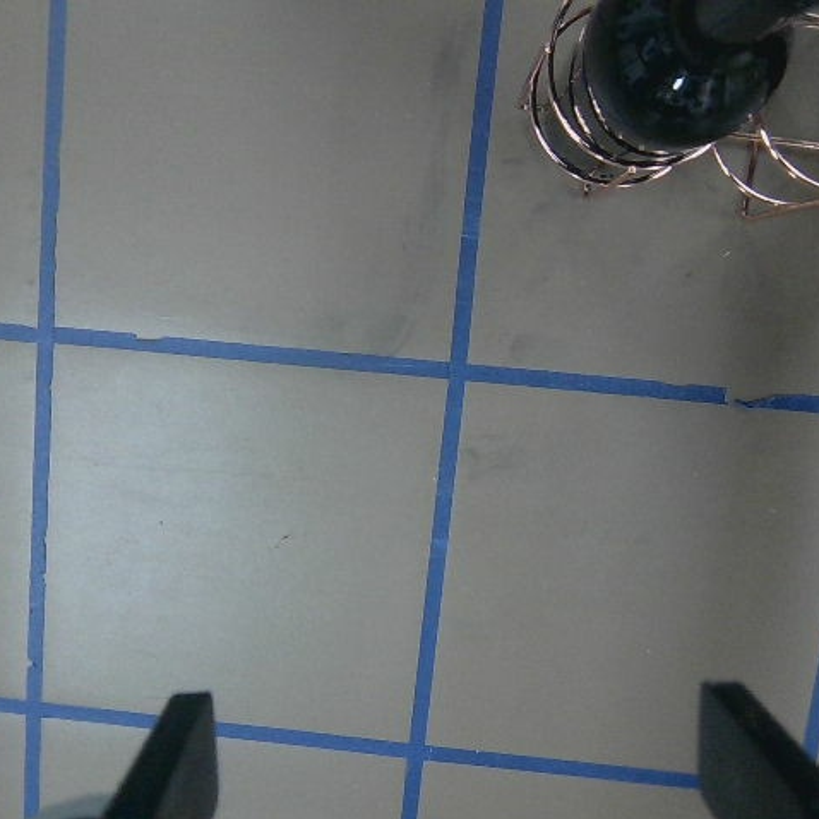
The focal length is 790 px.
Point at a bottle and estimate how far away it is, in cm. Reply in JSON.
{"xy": [675, 69], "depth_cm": 26.8}
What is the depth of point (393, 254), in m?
0.452
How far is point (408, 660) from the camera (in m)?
0.485
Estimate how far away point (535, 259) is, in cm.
44.8
